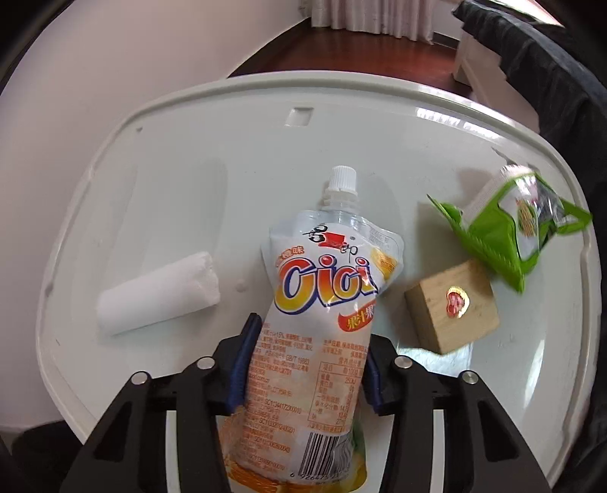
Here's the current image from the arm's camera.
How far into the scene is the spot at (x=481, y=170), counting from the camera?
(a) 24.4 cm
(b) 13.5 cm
(b)
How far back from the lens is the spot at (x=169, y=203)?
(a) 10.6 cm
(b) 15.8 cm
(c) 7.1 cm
(b)
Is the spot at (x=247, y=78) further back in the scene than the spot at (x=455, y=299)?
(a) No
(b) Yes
(b)
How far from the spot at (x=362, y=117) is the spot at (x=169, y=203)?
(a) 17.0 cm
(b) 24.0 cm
(a)
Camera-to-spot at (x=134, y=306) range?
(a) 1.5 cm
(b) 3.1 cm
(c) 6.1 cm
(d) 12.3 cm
(d)
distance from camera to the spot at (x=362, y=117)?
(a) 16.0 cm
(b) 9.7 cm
(a)
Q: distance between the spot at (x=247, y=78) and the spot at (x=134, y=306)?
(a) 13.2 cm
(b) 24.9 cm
(b)
